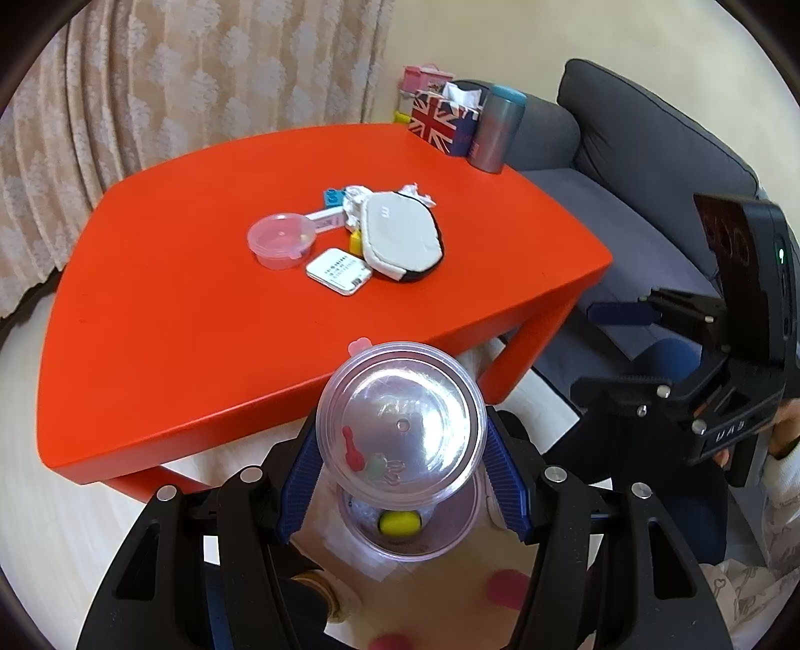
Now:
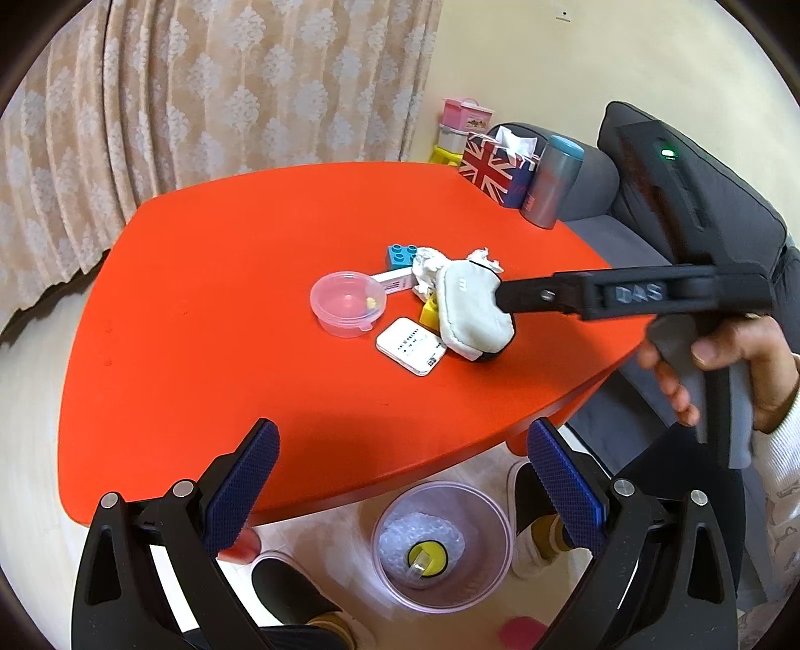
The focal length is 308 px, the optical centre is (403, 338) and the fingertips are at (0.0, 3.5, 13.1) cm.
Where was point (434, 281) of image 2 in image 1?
[360, 212]
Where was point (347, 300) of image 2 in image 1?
[280, 236]
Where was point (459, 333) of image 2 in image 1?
[380, 253]
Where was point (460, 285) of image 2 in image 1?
[382, 212]
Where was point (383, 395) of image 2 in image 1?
[311, 313]
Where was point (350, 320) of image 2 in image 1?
[281, 250]
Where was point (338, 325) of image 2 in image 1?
[271, 256]
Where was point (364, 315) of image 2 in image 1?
[294, 245]
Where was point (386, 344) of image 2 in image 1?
[314, 270]
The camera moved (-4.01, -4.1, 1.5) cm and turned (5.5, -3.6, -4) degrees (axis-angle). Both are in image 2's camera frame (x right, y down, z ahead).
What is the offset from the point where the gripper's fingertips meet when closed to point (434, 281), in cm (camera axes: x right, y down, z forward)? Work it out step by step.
In image 1: (360, 212)
Lens distortion: small
With the camera's turn undone = (360, 212) rotated by (-5.5, 3.6, 4) degrees = (388, 244)
Parallax in x = 388 - 434 = -46 px
Pixels from centre = 388 - 403 = -15 px
Depth = (focal length × move right - pixels from centre × move ahead) / parallax = (308 × (-4.01) - (-15) × 1.5) / (-46) = (-1235.08 - (-22.5)) / (-46) = -1212.58 / (-46) = 26.4 cm
Right of the camera = (x - centre x) × depth / focal length = (434 - 403) × 26.4 / 308 = 2.7 cm
Down from the camera = (y - centre y) × depth / focal length = (281 - 338) × 26.4 / 308 = -4.9 cm
From the fingertips = (right, down, depth) - fingertips = (2.7, -4.9, 26.4) - (0.0, 3.5, 13.1) = (2.7, -8.4, 13.3) cm
Between the fingers? no
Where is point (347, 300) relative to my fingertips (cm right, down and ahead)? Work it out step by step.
In image 1: (280, 236)
Lens distortion: too large to triangulate
Depth by eye ≈ 24.5 cm
Right of the camera = (x - centre x) × depth / focal length = (347 - 403) × 24.5 / 308 = -4.5 cm
Down from the camera = (y - centre y) × depth / focal length = (300 - 338) × 24.5 / 308 = -3.0 cm
From the fingertips = (right, down, depth) - fingertips = (-4.5, -3.0, 24.5) - (0.0, 3.5, 13.1) = (-4.5, -6.5, 11.4) cm
Between the fingers? no
